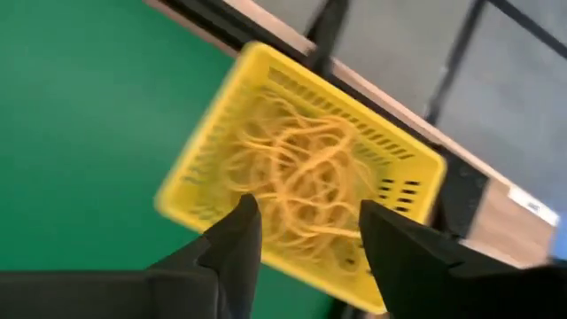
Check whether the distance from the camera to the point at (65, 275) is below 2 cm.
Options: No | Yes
No
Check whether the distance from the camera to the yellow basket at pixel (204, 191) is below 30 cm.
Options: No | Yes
Yes
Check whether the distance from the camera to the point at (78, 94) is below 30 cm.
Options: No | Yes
Yes
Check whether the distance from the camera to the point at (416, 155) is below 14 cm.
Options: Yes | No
No
